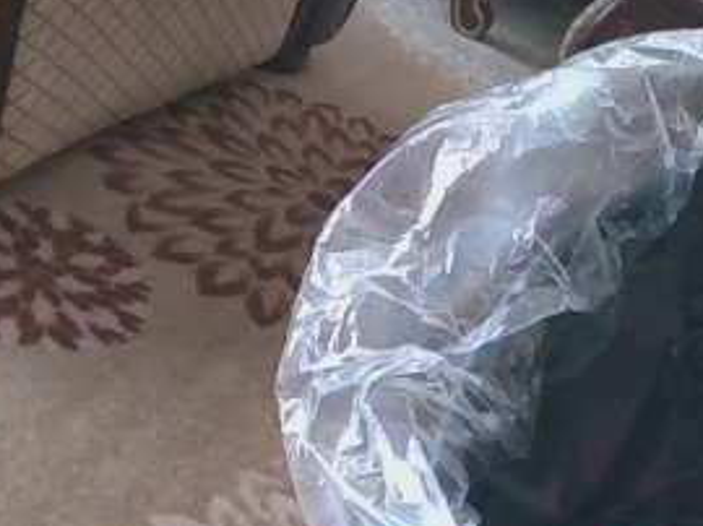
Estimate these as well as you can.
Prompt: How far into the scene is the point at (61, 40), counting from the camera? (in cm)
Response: Roughly 92.1 centimeters from the viewpoint.

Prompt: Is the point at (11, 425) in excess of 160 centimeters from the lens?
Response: no

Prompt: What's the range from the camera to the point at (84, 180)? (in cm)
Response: About 110.2 centimeters from the camera.

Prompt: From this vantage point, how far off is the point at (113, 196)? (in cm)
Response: I'd estimate 110.0 centimeters.

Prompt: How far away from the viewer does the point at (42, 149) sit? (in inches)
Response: About 39.5 inches.

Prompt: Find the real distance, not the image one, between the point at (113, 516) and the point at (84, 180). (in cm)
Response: It's about 45.1 centimeters.

